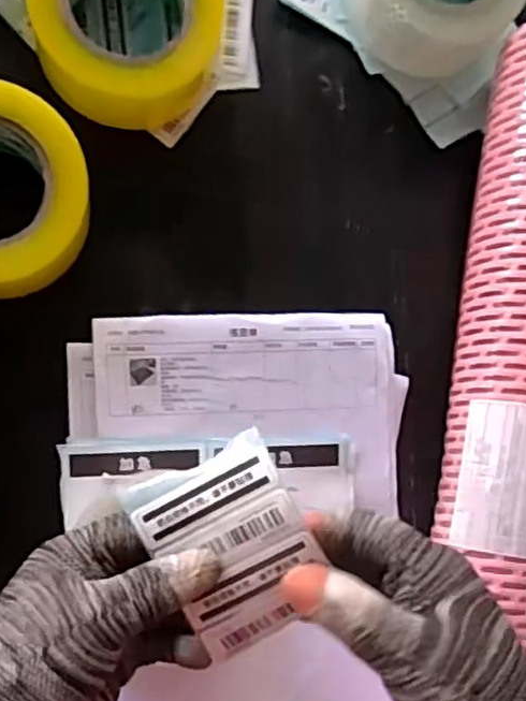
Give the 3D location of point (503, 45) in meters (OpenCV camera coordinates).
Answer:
(0.174, -0.217, 0.561)

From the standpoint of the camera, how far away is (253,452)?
312mm

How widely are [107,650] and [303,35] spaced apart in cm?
46.2

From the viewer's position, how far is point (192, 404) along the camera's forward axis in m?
0.49

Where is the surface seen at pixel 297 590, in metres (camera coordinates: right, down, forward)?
(0.015, 0.102, 0.286)

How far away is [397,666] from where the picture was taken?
27.2 cm

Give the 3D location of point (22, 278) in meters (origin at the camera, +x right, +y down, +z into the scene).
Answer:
(-0.158, -0.046, 0.468)

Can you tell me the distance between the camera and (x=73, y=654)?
10.32 inches

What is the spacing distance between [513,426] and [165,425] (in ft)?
0.77

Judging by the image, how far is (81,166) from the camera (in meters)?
0.47

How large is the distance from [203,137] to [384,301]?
0.18 m

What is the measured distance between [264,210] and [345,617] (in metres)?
0.33

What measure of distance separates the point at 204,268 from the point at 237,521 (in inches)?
9.83

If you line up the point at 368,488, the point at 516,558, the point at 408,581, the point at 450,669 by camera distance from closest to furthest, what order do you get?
the point at 450,669 → the point at 408,581 → the point at 516,558 → the point at 368,488

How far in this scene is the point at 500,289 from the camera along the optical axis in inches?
19.60

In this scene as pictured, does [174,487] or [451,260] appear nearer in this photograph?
[174,487]

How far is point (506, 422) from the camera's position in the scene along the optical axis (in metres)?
0.47

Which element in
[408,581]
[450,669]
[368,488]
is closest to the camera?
[450,669]

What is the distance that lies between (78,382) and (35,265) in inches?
3.19

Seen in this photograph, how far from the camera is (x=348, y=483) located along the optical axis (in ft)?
1.67

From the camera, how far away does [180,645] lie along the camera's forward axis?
32.6cm

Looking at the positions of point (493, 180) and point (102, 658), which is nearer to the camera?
point (102, 658)
